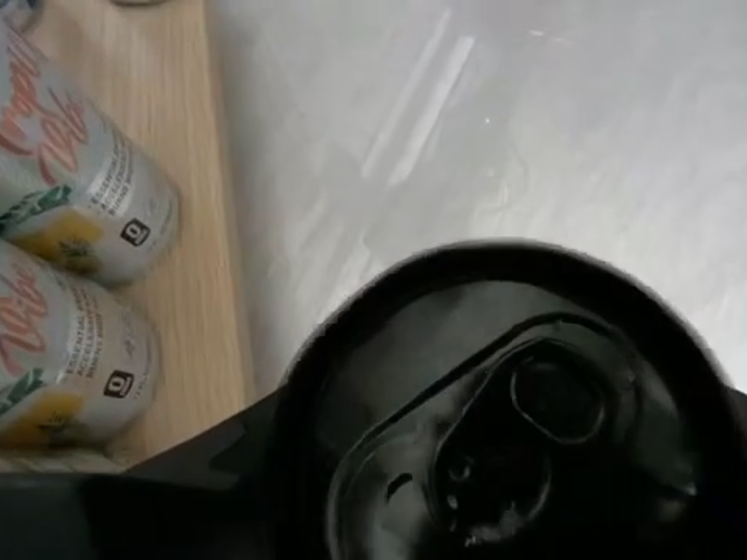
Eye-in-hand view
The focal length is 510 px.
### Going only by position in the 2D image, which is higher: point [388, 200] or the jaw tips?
Point [388, 200] is higher in the 2D image.

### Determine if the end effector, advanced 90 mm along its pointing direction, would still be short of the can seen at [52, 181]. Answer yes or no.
no

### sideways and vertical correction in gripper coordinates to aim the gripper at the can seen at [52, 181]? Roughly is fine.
It's 0.12 m to the left and 0.04 m up in the gripper's frame.

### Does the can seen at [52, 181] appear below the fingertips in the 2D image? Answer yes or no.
No.

